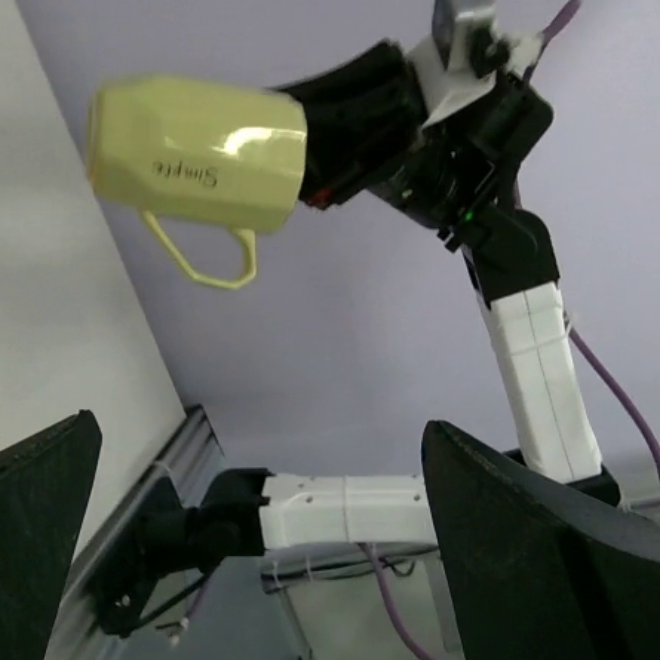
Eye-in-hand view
Question: If this photo were flipped top-to-bottom, on which side would the pale yellow mug at pixel column 189, row 149 appear, right or left?
Answer: left

Question: If the gripper visits the pale yellow mug at pixel column 189, row 149 and then comes home, is the outward part of the trip rightward as seen from the wrist camera?
Answer: no

